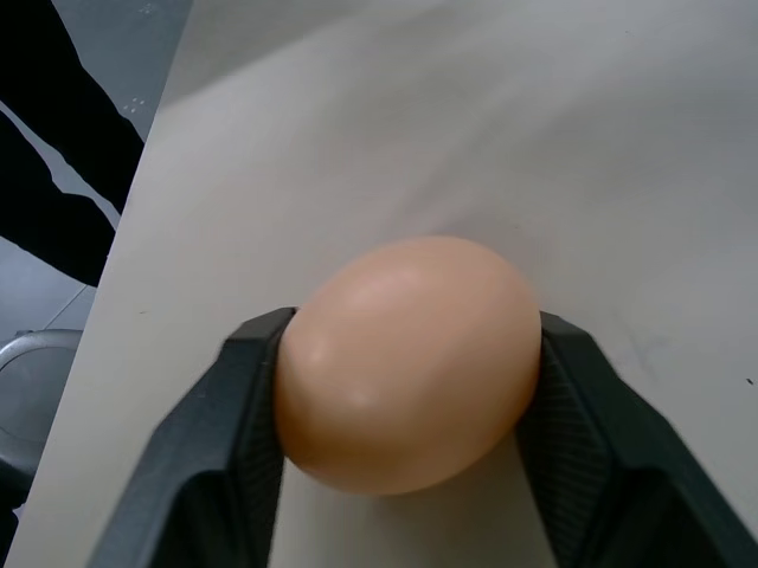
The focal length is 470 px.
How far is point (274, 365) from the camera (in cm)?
7.8
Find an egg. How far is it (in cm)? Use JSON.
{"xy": [409, 360], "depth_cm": 6.8}
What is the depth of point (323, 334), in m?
0.074
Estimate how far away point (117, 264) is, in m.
0.138
